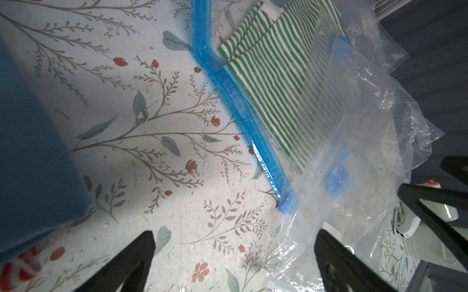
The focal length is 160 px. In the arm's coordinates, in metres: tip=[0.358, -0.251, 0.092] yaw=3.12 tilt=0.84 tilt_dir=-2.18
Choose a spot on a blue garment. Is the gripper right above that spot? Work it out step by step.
Blue garment: pixel (44, 197)
Where the gripper would land: (193, 216)
Offset right in the image ~ -0.090 m
Offset up in the image ~ 0.023 m
Image right, in the arm's axes = (cos(yaw), sin(yaw)) = (cos(3.12), sin(3.12)) = (-1.000, 0.022)
Image up, in the arm's axes = (-sin(yaw), cos(yaw)) = (-0.022, -1.000)
Move = offset right * image right + offset up * image up = -0.090 * (-1.000, 0.022) + 0.023 * (-0.022, -1.000) = (0.089, -0.025) m
Target = tip + move = (0.358, -0.251) + (0.089, -0.025) = (0.447, -0.276) m
Distance to move = sqrt(0.089**2 + (-0.025)**2) = 0.092 m
Lined up (within 0.02 m)? 0.092 >= 0.02, so no
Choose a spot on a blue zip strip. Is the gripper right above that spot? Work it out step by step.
Blue zip strip: pixel (236, 98)
Where the gripper would land: (193, 216)
Offset right in the image ~ 0.041 m
Offset up in the image ~ 0.118 m
Image right, in the arm's axes = (cos(yaw), sin(yaw)) = (cos(3.12), sin(3.12)) = (-1.000, 0.022)
Image up, in the arm's axes = (-sin(yaw), cos(yaw)) = (-0.022, -1.000)
Move = offset right * image right + offset up * image up = 0.041 * (-1.000, 0.022) + 0.118 * (-0.022, -1.000) = (-0.044, -0.117) m
Target = tip + move = (0.358, -0.251) + (-0.044, -0.117) = (0.314, -0.368) m
Distance to move = sqrt((-0.044)**2 + (-0.117)**2) = 0.125 m
Lined up (within 0.02 m)? 0.125 >= 0.02, so no
